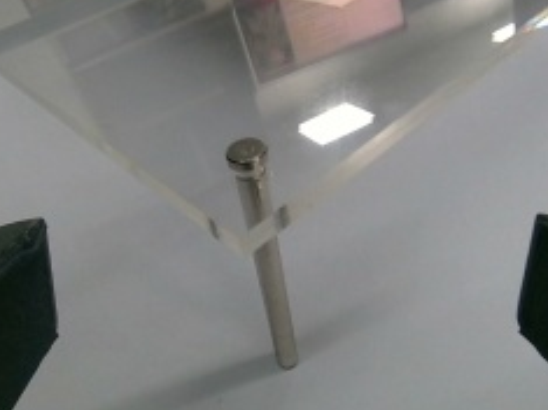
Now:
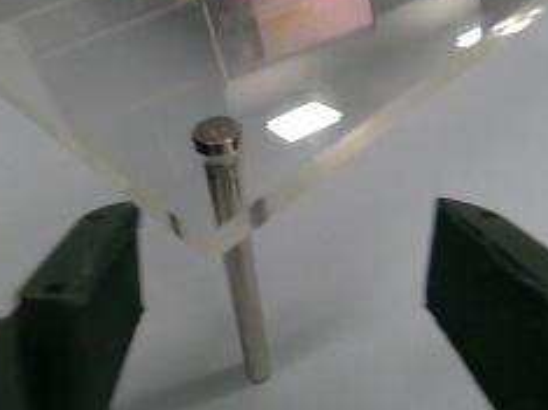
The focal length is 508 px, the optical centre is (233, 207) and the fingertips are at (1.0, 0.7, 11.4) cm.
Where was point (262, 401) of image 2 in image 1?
[292, 388]
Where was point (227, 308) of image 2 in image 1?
[258, 301]
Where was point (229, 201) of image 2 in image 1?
[258, 208]
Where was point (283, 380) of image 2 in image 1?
[313, 367]
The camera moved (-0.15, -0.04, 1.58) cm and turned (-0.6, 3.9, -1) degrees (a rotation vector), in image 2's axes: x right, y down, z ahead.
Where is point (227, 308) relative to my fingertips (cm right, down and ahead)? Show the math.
Match in image 1: (258, 301)
Lens distortion: small, but the parallax is too slight for a reliable depth
Depth ≈ 13.3 cm
Right of the camera = (x - centre x) · depth / focal length = (227 - 233) · 13.3 / 508 = -0.2 cm
Down from the camera = (y - centre y) · depth / focal length = (308 - 207) · 13.3 / 508 = 2.6 cm
Offset = (right, down, depth) - fingertips = (-0.2, 2.6, 13.3) - (1.0, 0.7, 11.4) = (-1.2, 1.9, 1.9) cm
Between the fingers? no
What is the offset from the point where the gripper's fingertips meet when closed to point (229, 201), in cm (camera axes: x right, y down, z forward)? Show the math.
Match in image 1: (258, 208)
Lens distortion: small
Without the rotation = (258, 208) rotated by (0.6, -3.9, 1) degrees = (223, 203)
Disparity in x = 223 - 229 = -6 px, too small to triangulate
Depth ≈ 8.2 cm
Right of the camera = (x - centre x) · depth / focal length = (229 - 233) · 8.2 / 508 = -0.1 cm
Down from the camera = (y - centre y) · depth / focal length = (201 - 207) · 8.2 / 508 = -0.1 cm
Offset = (right, down, depth) - fingertips = (-0.1, -0.1, 8.2) - (1.0, 0.7, 11.4) = (-1.1, -0.8, -3.2) cm
Between the fingers? maybe
